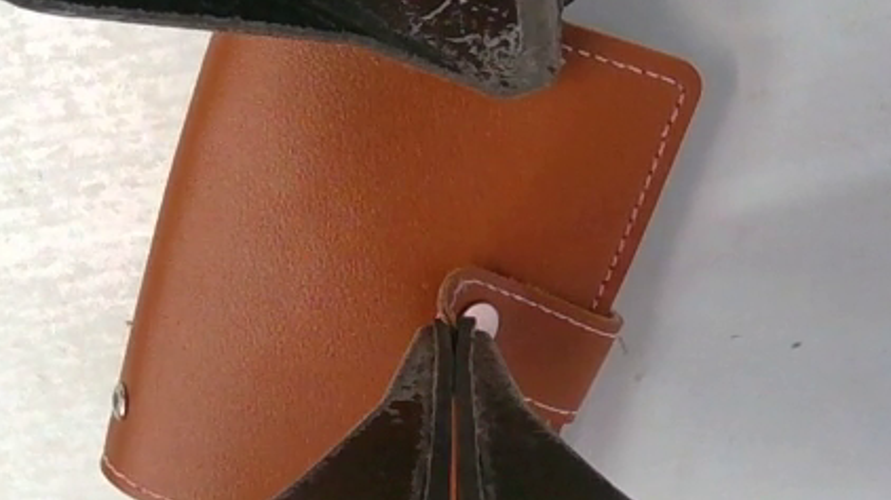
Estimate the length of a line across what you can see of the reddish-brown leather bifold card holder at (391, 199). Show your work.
True span ≈ 8.2 cm
Opposite edges: (159, 216), (618, 330)
Span in pixels = √((618 − 159)² + (330 − 216)²) = 473 px
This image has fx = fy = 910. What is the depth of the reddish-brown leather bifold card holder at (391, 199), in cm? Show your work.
Depth = focal length × true span / span in pixels = 910 × 8.2 / 473 = 15.8 cm
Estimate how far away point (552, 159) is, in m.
0.148
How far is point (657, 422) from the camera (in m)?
0.183
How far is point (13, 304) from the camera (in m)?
0.179
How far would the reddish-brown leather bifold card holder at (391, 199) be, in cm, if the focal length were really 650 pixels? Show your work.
Depth = focal length × true span / span in pixels = 650 × 8.2 / 473 = 11.3 cm
